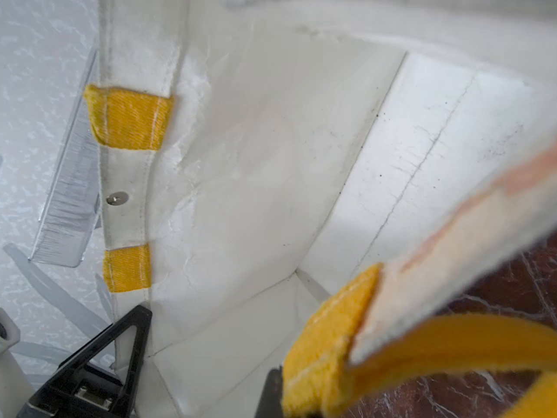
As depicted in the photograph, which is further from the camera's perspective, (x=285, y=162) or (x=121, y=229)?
(x=285, y=162)

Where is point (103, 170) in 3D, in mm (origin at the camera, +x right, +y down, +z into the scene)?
(-105, -21, 181)

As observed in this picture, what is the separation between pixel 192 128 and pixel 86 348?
0.622 ft

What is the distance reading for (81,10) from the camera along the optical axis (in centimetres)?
42.3

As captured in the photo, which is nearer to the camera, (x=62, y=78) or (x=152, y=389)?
(x=152, y=389)

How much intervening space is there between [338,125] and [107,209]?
0.664ft

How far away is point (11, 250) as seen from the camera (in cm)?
48.5

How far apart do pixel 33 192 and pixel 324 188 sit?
0.459 m

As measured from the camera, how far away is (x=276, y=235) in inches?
12.48

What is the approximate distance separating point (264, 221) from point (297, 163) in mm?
63

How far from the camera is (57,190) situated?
1.542 feet

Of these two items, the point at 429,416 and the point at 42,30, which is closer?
the point at 429,416

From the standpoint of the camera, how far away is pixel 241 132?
0.215 meters

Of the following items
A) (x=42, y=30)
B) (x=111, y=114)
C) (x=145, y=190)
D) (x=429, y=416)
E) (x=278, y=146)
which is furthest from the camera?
(x=42, y=30)

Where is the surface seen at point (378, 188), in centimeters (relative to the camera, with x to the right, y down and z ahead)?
(10.5, -2.0, 30.5)

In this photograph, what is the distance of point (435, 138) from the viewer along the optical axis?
261 mm

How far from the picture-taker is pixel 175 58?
0.148 m

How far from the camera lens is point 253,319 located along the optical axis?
327 millimetres

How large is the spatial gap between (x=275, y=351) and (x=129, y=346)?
0.460 ft

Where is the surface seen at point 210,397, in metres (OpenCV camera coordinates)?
(-0.062, 0.163, 0.271)

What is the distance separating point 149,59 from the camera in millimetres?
145

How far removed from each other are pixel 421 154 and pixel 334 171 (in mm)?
85

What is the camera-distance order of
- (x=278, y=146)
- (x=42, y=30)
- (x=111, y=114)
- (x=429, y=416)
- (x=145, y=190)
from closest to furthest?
1. (x=111, y=114)
2. (x=145, y=190)
3. (x=278, y=146)
4. (x=429, y=416)
5. (x=42, y=30)
